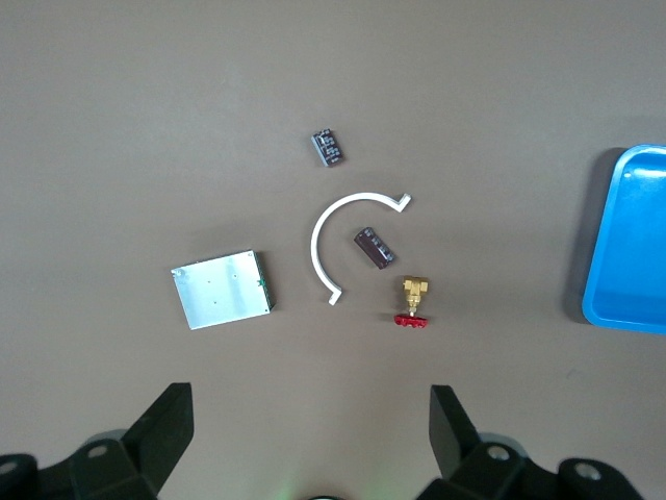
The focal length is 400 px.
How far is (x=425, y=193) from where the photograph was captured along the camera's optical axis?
0.599 m

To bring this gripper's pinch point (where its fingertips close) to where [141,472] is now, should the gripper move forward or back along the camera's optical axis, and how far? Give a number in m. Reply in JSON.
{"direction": "back", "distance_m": 0.054}

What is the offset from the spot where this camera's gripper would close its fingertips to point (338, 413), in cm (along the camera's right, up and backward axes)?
(1.4, -20.3, -50.9)

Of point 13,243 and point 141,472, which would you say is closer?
point 141,472

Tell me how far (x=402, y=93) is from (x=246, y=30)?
0.781 feet

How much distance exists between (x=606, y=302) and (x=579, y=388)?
5.77 inches

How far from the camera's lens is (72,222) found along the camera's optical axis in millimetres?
633

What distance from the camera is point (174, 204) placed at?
0.620 metres

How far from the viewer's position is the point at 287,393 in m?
0.671

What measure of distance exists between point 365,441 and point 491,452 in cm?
63.4

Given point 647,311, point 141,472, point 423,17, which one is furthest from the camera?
point 647,311

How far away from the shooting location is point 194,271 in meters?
0.601

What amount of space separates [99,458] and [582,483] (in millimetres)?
116

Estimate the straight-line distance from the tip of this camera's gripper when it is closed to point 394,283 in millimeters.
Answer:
474

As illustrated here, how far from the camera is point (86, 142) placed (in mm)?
608

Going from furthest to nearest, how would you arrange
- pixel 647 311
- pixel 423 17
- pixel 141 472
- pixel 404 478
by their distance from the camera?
pixel 404 478 > pixel 647 311 > pixel 423 17 > pixel 141 472

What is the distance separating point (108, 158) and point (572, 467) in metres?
0.683

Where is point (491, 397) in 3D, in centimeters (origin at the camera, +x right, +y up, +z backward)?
(25.4, -23.3, -65.5)

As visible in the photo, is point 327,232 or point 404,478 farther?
point 404,478

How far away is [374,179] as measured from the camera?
599mm

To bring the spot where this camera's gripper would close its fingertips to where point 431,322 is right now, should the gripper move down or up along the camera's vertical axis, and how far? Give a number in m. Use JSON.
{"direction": "down", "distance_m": 0.045}

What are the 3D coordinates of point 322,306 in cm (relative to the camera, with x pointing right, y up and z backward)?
(-2.3, -8.3, -64.0)

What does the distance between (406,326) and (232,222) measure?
12.46 inches

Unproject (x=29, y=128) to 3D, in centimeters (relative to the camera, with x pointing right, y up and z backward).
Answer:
(-46.6, 19.1, -60.8)

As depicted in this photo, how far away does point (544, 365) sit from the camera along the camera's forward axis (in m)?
0.640

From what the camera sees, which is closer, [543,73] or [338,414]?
[543,73]

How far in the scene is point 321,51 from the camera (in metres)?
0.567
